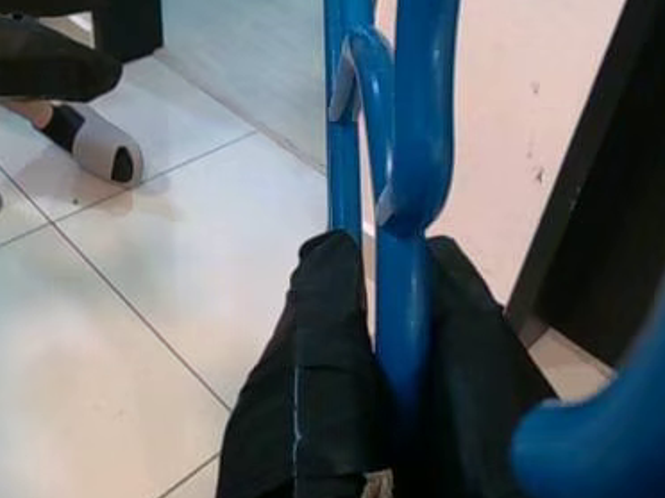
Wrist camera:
I want the one farther from the camera, the spot at (115,334) or the spot at (2,463).

the spot at (115,334)

I want the one farther from the camera, the spot at (54,275) or the spot at (260,132).

the spot at (260,132)

I want the one farther from the camera, the spot at (129,390) or the spot at (583,454).

the spot at (129,390)

What distance is the spot at (31,427) from the camera at?

about 902 mm

What is the distance between the spot at (260,132) and the spot at (129,390), measured point to point?

about 599 mm

Calculate the distance from the spot at (115,334) to the spot at (583,454).

about 1006 mm

Please estimate how far the spot at (2,463) lies from the spot at (54,275).

about 294 mm

